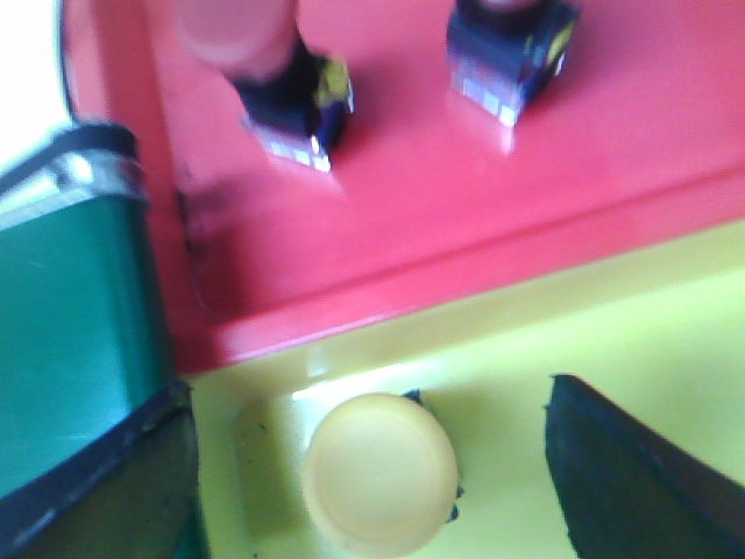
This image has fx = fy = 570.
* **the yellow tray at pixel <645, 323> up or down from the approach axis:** down
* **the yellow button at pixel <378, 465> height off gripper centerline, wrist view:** down: 0.9 in
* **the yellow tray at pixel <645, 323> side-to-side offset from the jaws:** right: 3.8 in
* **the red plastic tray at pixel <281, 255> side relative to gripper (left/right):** left
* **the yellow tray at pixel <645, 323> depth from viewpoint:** 8.2 in
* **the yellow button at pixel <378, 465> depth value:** 5.5 in
